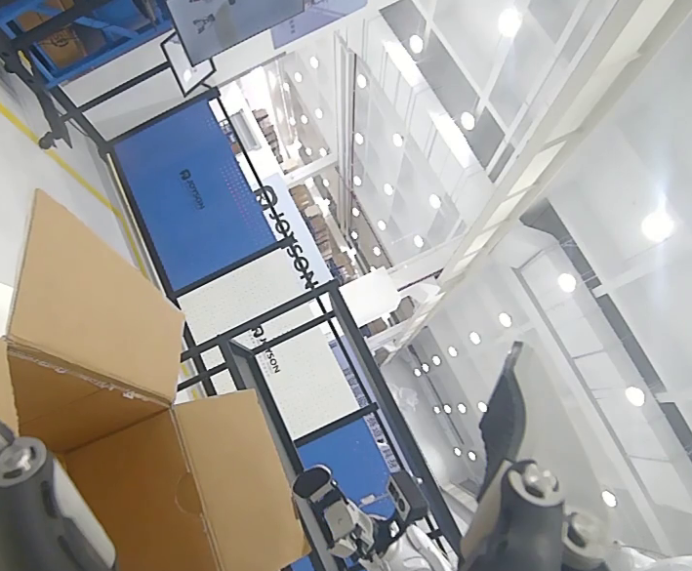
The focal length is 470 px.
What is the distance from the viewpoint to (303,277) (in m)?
3.676

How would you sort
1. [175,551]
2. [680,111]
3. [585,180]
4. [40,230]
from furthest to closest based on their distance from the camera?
[585,180] → [680,111] → [175,551] → [40,230]

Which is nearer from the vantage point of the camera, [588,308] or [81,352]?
[81,352]

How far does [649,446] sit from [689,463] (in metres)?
0.411

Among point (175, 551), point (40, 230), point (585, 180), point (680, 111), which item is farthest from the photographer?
point (585, 180)

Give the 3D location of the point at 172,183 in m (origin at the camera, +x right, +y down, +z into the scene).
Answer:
(-1.399, -0.835, 3.706)

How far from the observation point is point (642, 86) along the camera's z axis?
4.867 metres

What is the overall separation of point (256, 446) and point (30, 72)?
2.925 metres

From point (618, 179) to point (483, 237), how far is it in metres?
1.563

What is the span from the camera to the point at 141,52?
3162 mm

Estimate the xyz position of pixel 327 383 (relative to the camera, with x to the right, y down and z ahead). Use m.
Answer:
(-0.133, 0.710, 3.381)

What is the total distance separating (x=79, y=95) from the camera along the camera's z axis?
315.7cm

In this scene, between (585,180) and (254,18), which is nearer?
(254,18)

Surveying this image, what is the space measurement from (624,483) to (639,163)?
3.512 m

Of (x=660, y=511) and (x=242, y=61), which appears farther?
(x=660, y=511)

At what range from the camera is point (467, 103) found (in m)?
5.762

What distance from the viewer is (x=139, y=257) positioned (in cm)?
340.3

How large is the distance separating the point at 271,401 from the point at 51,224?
4.161 feet

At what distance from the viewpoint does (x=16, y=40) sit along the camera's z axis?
91.12 inches

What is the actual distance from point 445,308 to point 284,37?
4222 millimetres

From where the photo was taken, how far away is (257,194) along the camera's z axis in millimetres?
3719

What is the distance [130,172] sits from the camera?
3.736m

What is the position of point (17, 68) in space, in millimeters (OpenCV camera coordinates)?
(-1819, -1223, 2432)
